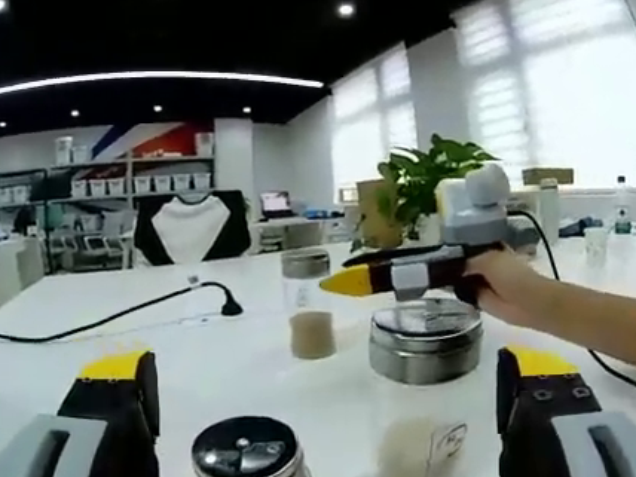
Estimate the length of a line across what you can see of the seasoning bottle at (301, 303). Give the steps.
Physical size ≈ 4.8 cm
Opposite edges: (285, 305), (328, 302)
Apparent size = √((328 − 285)² + (305 − 302)²) = 43 px
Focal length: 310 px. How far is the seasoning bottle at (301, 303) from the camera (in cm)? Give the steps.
Depth = focal length × physical size ÷ apparent size = 310 × 4.8 ÷ 43 = 34.6 cm
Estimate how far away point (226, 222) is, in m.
1.137
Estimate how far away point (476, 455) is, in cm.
15.2
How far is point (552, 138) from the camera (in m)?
1.856
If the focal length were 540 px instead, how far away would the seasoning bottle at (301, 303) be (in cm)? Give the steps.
Depth = focal length × physical size ÷ apparent size = 540 × 4.8 ÷ 43 = 60.3 cm
